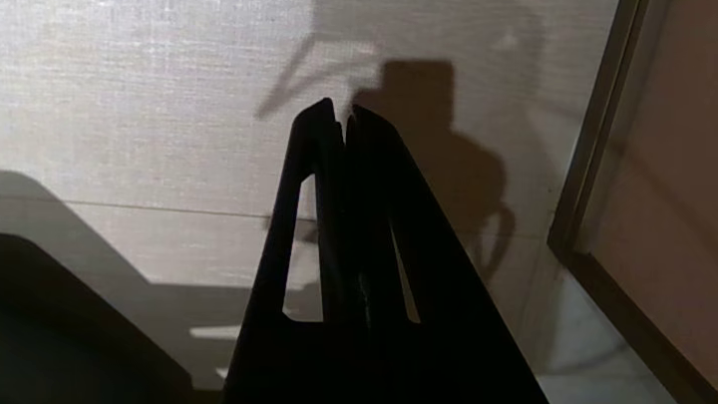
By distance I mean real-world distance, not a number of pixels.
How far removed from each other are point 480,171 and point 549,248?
9.1cm

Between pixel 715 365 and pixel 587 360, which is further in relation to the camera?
pixel 587 360

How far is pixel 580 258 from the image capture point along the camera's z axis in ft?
1.575

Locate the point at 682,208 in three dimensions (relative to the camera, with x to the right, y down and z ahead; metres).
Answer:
(0.184, 0.003, 0.391)

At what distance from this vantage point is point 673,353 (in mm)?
383

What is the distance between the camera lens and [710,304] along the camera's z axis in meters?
0.365

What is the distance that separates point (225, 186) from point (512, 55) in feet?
0.741

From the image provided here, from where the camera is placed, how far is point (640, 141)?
0.432m

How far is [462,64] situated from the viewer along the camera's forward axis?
1.487ft

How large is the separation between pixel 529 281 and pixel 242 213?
0.235m

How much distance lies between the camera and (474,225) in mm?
510

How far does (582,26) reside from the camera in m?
0.452

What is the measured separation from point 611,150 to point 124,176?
0.344 m

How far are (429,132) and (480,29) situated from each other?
8.0 centimetres

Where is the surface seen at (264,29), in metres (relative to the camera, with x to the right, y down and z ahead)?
(-0.065, -0.118, 0.428)

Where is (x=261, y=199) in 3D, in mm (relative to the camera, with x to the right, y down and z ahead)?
(-75, -3, 485)

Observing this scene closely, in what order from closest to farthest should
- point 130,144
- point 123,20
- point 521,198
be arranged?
point 123,20, point 130,144, point 521,198

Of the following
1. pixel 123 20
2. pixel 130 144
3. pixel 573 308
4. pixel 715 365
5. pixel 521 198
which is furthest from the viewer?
pixel 573 308

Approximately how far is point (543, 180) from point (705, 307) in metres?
0.157

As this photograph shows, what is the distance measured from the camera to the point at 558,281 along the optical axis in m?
0.540

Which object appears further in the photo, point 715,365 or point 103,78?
point 103,78

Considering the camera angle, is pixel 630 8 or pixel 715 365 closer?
pixel 715 365

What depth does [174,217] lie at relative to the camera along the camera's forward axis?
0.482m
